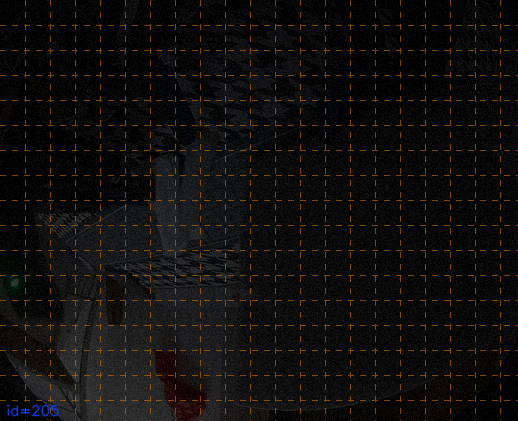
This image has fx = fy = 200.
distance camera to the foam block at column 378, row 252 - 64mm.
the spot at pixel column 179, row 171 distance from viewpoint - 169mm.
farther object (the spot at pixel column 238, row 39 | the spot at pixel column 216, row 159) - The spot at pixel column 216, row 159.
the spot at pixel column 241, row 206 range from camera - 201mm.
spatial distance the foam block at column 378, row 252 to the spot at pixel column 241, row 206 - 151mm.
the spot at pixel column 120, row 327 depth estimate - 1373mm.
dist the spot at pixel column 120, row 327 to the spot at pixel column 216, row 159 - 2339mm.
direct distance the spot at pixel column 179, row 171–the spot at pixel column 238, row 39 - 120mm.
